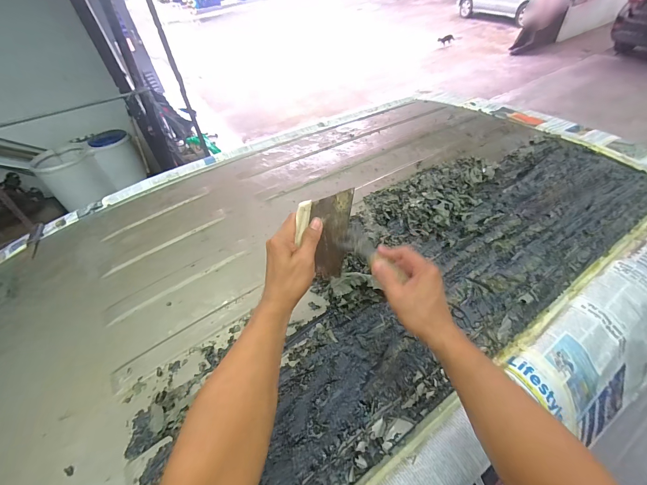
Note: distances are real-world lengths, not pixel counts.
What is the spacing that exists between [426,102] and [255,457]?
138.8 centimetres

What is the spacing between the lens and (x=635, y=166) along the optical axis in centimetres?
83.1

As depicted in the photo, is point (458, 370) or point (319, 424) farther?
point (319, 424)

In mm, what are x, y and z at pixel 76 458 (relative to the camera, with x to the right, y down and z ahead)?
(-370, 323, 438)

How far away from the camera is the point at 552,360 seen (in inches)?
18.48

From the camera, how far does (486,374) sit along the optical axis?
314 millimetres

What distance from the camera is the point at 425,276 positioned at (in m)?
0.369

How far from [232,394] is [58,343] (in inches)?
18.97

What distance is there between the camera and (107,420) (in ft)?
1.509

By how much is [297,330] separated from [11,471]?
18.68 inches

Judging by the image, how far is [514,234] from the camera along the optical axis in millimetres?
649

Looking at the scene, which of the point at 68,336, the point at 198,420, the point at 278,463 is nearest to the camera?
the point at 198,420

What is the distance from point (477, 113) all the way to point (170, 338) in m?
1.237

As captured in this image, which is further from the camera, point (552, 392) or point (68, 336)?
point (68, 336)

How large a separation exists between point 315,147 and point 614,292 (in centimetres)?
84.3

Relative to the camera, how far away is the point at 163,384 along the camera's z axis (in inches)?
19.16

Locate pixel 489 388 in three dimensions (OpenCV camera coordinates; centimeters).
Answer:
(17.6, 15.5, 31.0)

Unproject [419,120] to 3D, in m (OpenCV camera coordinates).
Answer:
(0.359, -0.459, 1.099)

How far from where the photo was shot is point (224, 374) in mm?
309

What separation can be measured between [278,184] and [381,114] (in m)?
0.637

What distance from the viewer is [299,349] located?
1.627 ft

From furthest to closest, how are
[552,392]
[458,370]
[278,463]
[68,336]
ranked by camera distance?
[68,336] → [552,392] → [278,463] → [458,370]
